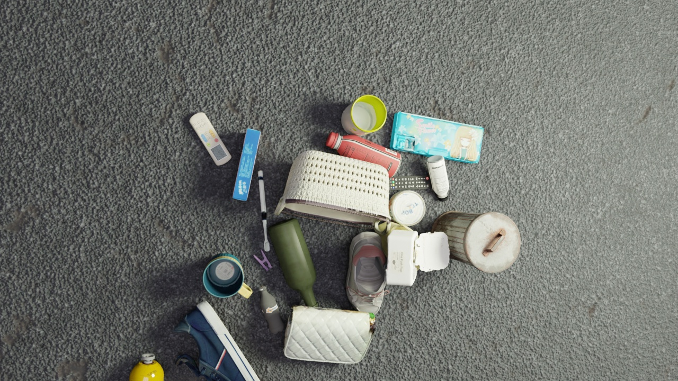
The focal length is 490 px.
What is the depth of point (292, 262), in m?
1.07
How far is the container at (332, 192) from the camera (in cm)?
106.9
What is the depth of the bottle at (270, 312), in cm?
110.7
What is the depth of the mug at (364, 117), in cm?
111.4
